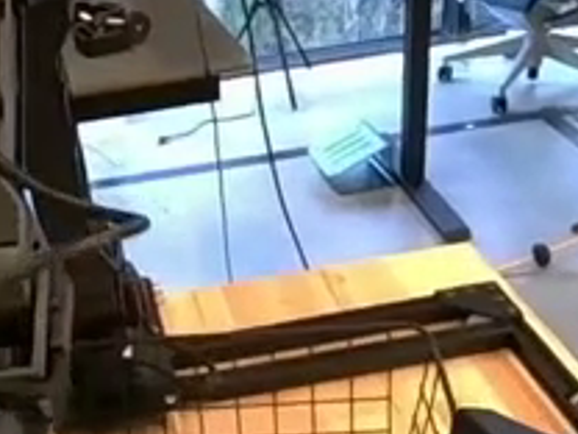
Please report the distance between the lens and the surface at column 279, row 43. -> Approximately 3.67 m.
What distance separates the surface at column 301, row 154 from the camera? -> Approximately 3.25 m.
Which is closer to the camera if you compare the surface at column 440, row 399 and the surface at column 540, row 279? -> The surface at column 440, row 399.
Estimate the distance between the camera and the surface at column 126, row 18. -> Approximately 1.24 m.
